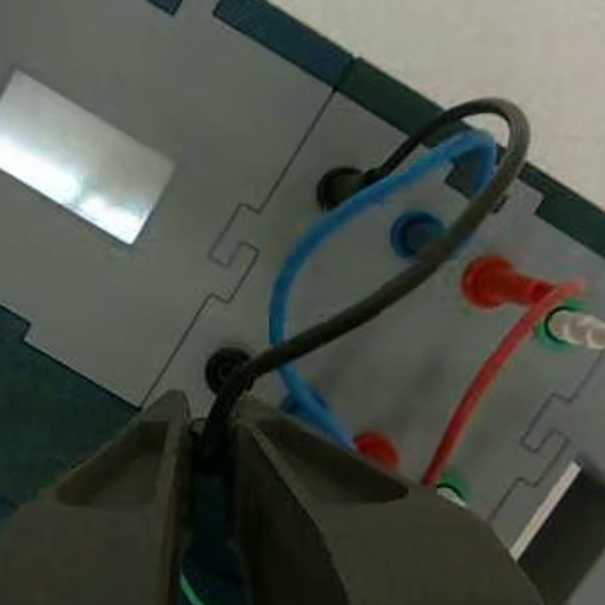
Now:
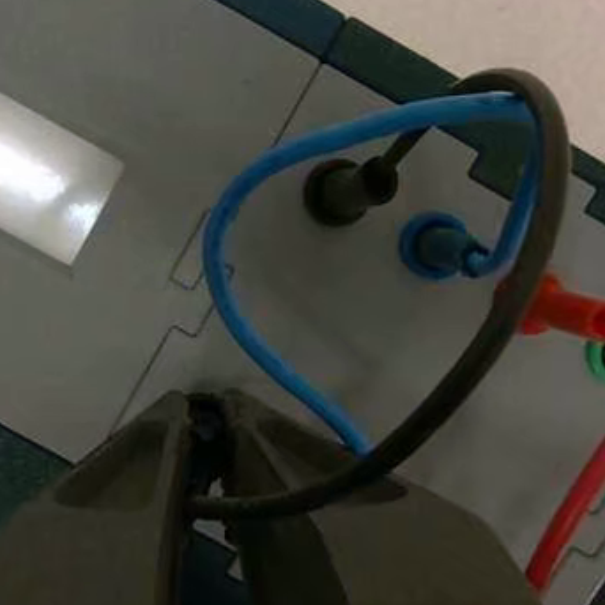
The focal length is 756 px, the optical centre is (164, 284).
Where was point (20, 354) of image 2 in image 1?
[88, 313]
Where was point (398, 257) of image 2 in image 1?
[389, 245]
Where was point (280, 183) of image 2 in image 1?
[298, 184]
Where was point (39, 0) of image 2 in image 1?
[114, 35]
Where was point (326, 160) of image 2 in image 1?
[336, 167]
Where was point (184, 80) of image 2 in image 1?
[226, 101]
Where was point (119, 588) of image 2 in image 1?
on the gripper
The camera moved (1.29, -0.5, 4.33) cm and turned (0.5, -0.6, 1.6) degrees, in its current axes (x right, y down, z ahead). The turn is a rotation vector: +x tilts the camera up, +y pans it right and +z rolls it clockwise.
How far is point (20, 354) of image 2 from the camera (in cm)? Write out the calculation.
Same point in image 1: (88, 313)
Lens distortion: small
With the camera's turn undone = (88, 313) rotated by (-0.5, 0.6, -1.6) degrees = (97, 322)
Shift in x = 97 - 20 = 77 px
Pixels from centre = 97 - 164 = -67 px
Depth = (focal length * move right - pixels from centre * move ahead) / shift = (756 * 1.29 - (-67) * 4.33) / 77 = (975.24 - (-290.11)) / 77 = 1265.35 / 77 = 16.4 cm
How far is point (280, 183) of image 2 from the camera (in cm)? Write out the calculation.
Same point in image 1: (298, 184)
Lens distortion: small
With the camera's turn undone = (298, 184) rotated by (-0.5, 0.6, -1.6) degrees = (303, 187)
Shift in x = 303 - 280 = 23 px
Pixels from centre = 303 - 164 = 139 px
Depth = (focal length * move right - pixels from centre * move ahead) / shift = (756 * 1.29 - 139 * 4.33) / 23 = (975.24 - 601.87) / 23 = 373.37 / 23 = 16.2 cm
